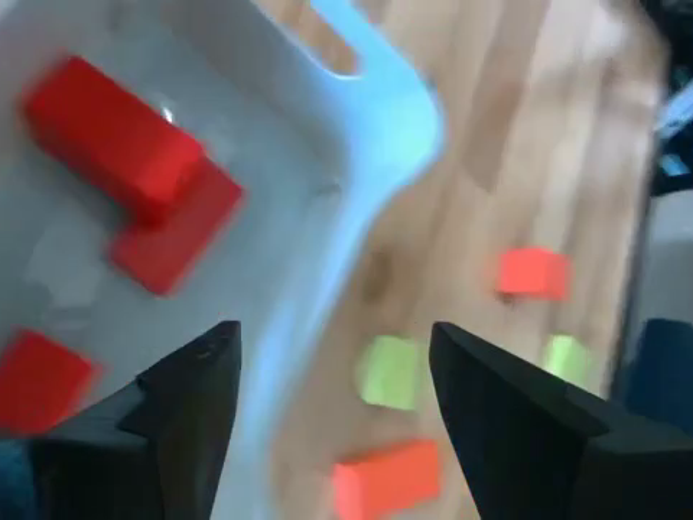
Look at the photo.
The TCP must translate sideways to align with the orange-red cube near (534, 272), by 5.5 inches to the right.
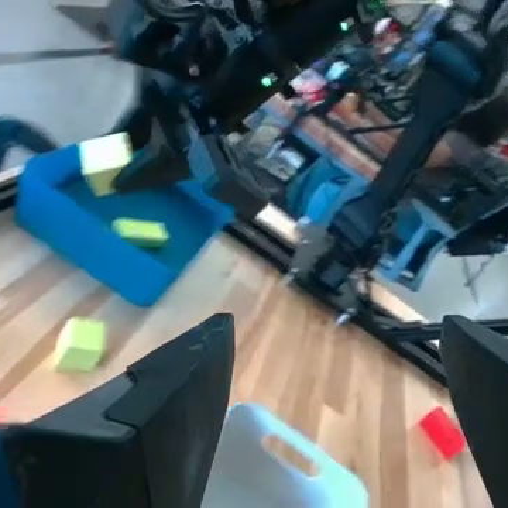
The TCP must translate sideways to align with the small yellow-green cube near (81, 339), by 7.9 inches to the left.
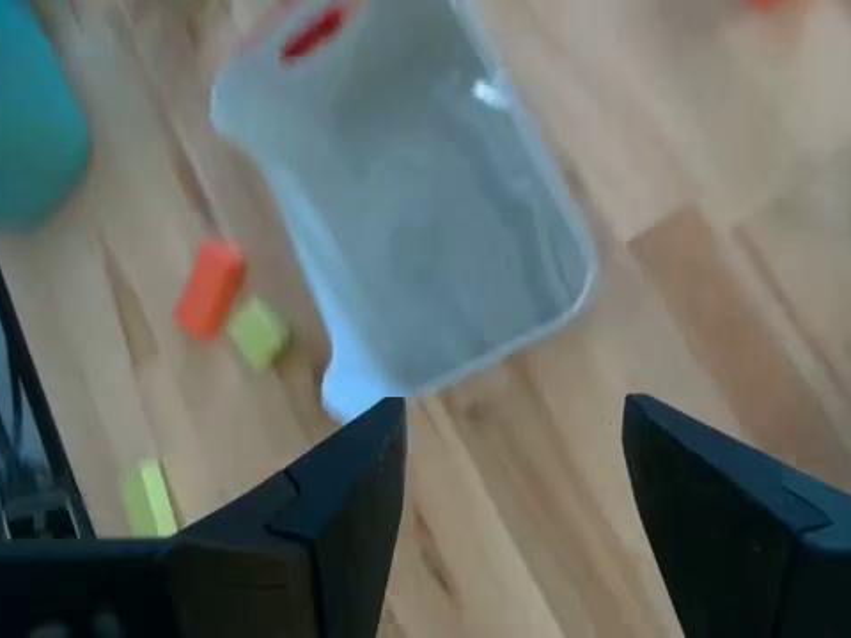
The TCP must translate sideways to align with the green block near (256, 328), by 5.7 inches to the left.
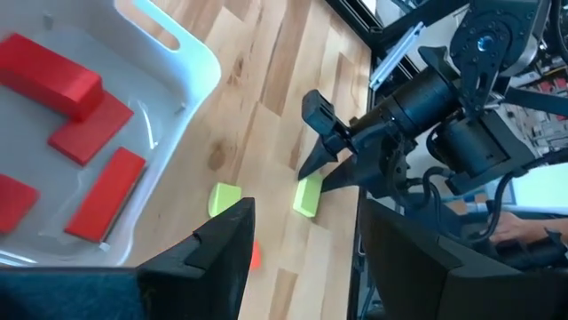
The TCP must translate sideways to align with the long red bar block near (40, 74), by 7.3 inches to the left.
